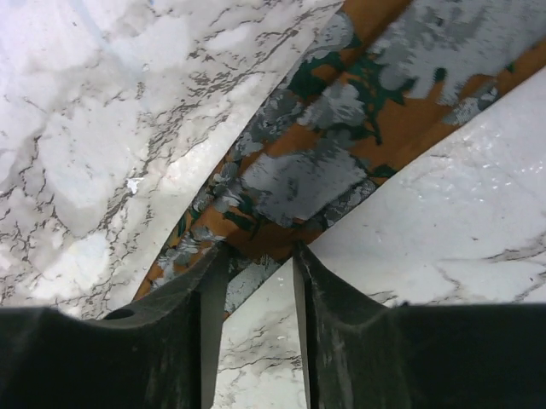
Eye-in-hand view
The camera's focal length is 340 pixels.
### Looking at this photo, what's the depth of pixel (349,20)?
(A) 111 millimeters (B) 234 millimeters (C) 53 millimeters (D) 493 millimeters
A

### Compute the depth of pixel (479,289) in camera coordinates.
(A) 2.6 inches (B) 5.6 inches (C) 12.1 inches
B

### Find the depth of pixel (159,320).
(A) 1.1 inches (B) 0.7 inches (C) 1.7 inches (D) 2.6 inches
D

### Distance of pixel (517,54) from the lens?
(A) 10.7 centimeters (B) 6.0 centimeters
A

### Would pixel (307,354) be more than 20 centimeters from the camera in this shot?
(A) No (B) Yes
A

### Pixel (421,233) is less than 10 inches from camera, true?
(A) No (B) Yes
B

